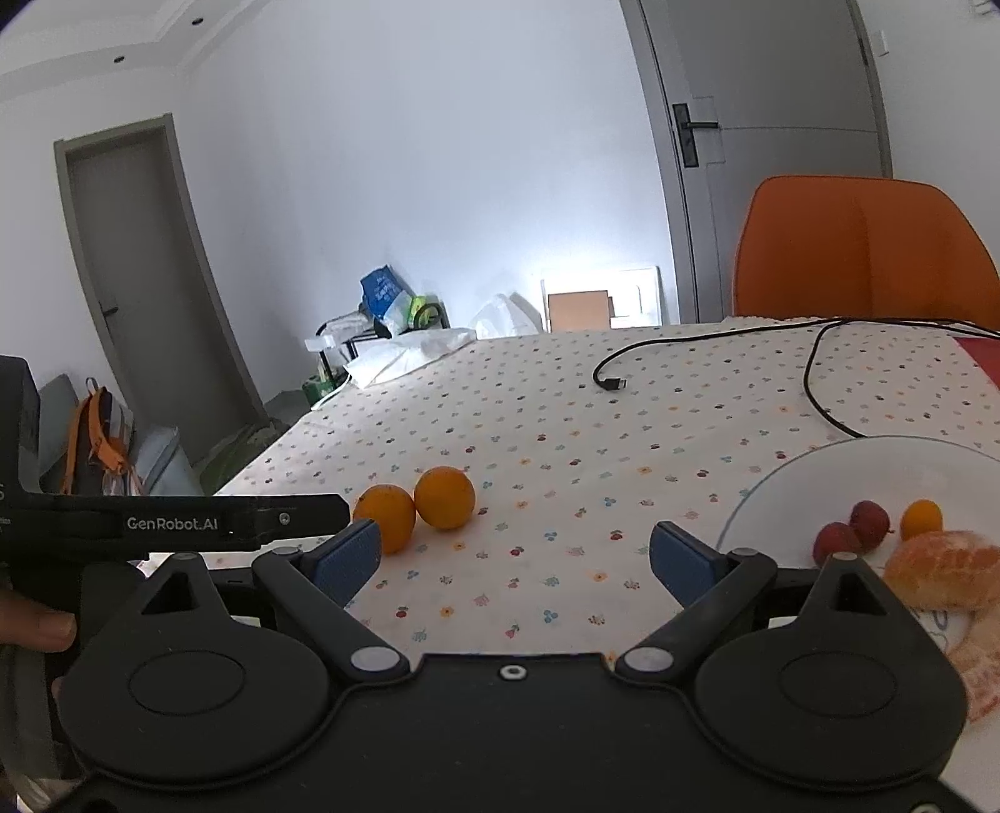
Estimate the camera's range to the small orange fruit at (442, 495). Give it in cm.
=> 27.2 cm or so.
So how far is the small orange fruit at (442, 495) from the white plate at (817, 489)? Give it in cm.
=> My estimate is 20.9 cm.
For a two-finger grasp, how wide is the small orange fruit at (442, 495)? Give it in cm.
=> The small orange fruit at (442, 495): about 3.7 cm.
What's the range from the camera to the white plate? Give it in cm.
=> That's 19.6 cm.
